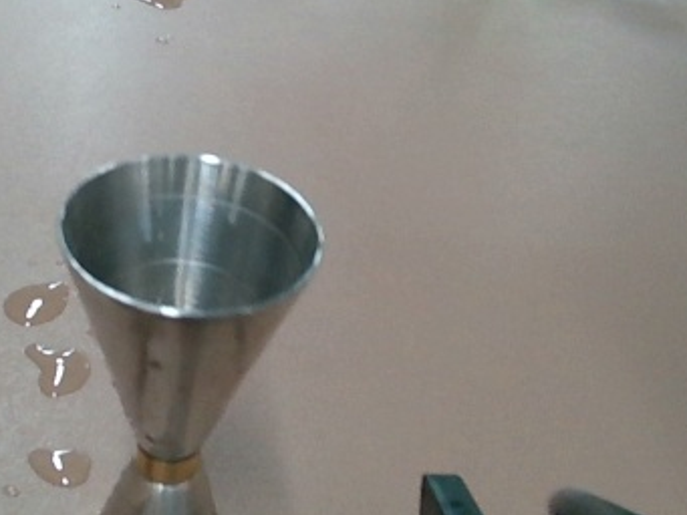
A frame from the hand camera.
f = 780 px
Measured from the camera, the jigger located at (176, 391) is 0.14 m away.
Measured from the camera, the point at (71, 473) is 0.23 m away.
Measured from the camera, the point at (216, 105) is 0.42 m away.
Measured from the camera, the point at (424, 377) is 0.29 m away.
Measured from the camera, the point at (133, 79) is 0.43 m away.
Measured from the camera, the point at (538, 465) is 0.27 m away.
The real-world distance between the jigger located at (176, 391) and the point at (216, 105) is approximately 0.30 m.
